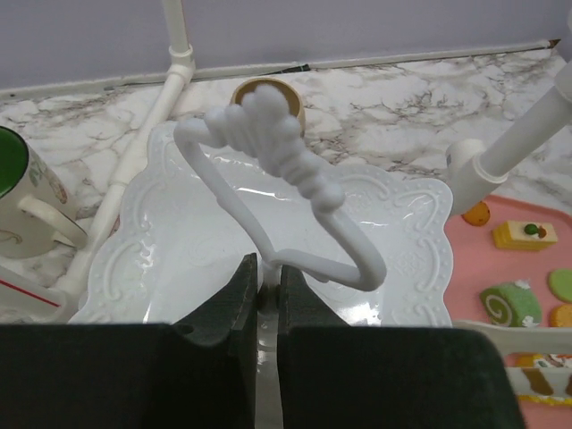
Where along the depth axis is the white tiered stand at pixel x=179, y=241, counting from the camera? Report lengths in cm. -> 16.0 cm
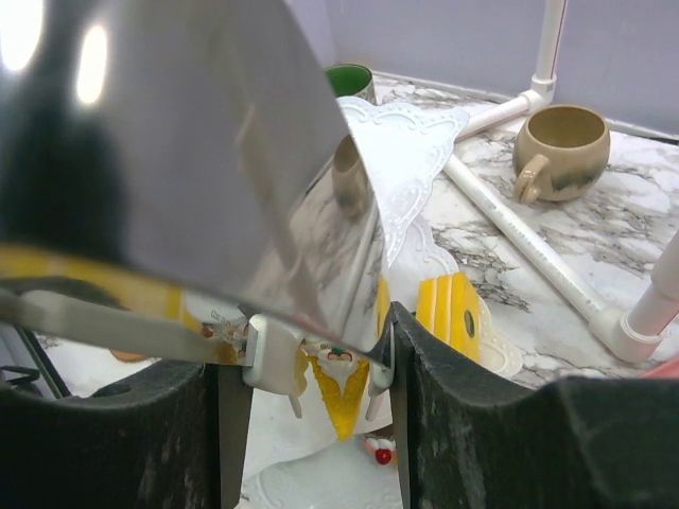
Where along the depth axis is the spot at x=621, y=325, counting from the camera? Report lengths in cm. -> 34.7 cm
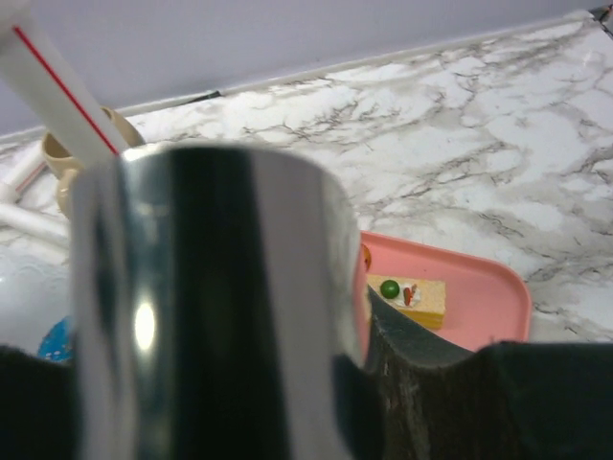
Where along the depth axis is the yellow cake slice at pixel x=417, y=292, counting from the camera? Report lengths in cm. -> 28.1 cm
